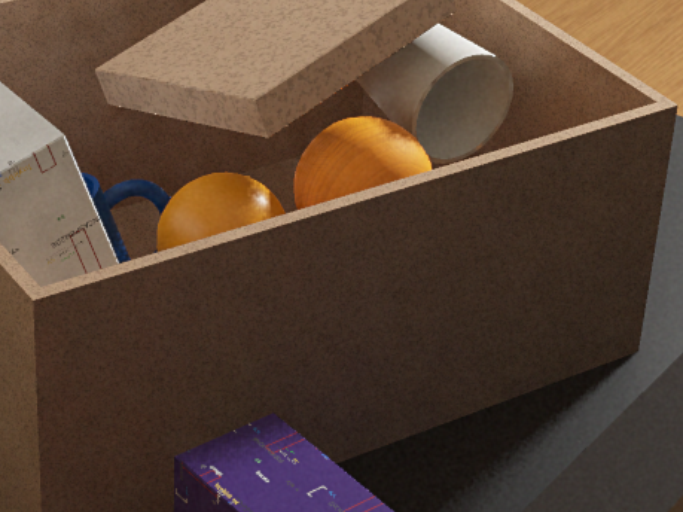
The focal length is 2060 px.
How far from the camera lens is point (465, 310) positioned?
3.747 ft

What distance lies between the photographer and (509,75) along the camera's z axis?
1213 mm

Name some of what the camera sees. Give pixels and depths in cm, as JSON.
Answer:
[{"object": "cup", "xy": [451, 100], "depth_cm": 125.3}]

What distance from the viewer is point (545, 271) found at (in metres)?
1.165

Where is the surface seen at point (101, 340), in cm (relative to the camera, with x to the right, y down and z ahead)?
(-11.7, 4.1, 100.1)

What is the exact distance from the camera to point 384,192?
1.063 m

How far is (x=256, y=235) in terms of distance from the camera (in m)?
1.026

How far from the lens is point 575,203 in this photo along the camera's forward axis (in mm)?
1150

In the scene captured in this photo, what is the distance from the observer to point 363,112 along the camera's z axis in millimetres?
1432

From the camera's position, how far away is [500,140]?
1.300 m

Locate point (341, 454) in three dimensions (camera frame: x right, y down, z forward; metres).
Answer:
(0.000, 0.111, 1.143)
